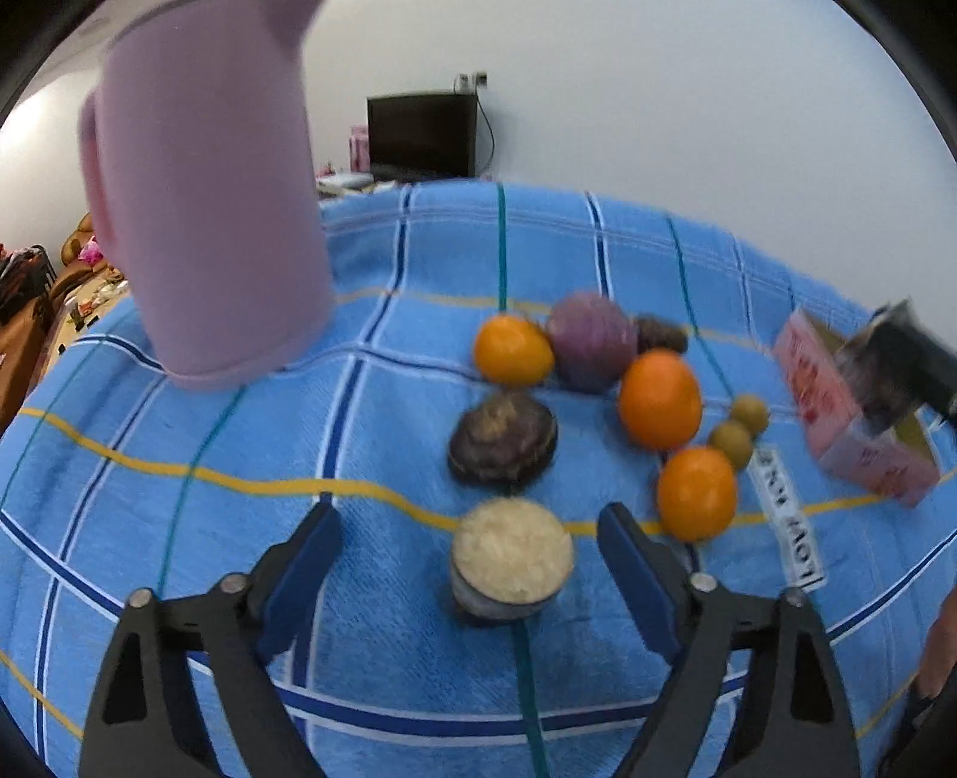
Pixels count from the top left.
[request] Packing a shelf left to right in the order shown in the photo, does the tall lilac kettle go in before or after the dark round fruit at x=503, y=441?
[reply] Before.
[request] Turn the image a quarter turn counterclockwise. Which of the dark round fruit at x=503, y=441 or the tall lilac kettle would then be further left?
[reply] The tall lilac kettle.
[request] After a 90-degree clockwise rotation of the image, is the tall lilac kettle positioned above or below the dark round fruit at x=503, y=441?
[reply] Above.
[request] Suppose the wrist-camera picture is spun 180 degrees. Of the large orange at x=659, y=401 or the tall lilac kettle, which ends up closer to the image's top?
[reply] The large orange.
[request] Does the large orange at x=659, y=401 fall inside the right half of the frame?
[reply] Yes.
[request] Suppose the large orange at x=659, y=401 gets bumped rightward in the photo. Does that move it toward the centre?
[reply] No.
